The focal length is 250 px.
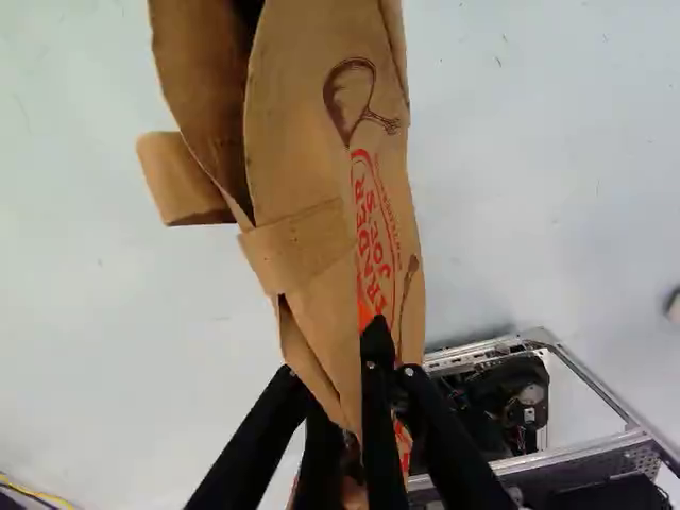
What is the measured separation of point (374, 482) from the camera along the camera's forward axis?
0.081m

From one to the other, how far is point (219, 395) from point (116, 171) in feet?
2.143

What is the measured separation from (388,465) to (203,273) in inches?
26.04

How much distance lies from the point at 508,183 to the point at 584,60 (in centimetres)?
24.9

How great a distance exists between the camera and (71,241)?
597 mm

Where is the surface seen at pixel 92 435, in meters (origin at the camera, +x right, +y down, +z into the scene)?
(-0.894, 0.579, 0.835)

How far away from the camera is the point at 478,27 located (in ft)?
1.424

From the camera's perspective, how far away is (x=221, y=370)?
733mm

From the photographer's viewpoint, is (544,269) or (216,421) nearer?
(544,269)

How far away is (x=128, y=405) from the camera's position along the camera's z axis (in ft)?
2.572

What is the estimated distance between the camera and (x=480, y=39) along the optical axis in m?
0.440

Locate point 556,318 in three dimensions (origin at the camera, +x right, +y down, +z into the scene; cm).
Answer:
(51.7, 12.9, 63.4)

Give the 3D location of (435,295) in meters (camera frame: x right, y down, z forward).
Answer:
(0.201, 0.070, 0.610)

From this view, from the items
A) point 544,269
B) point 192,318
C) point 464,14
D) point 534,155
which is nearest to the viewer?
point 464,14

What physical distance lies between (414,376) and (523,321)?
0.659 metres

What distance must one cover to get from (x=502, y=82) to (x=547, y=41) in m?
0.101

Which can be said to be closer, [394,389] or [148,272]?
[394,389]

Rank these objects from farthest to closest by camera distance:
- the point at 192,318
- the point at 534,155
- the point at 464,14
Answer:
the point at 192,318 → the point at 534,155 → the point at 464,14

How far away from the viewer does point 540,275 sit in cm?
59.4

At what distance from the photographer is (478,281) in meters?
0.597

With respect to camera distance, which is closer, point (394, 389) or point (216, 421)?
point (394, 389)

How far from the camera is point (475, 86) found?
1.529 feet

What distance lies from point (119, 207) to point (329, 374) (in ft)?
2.362
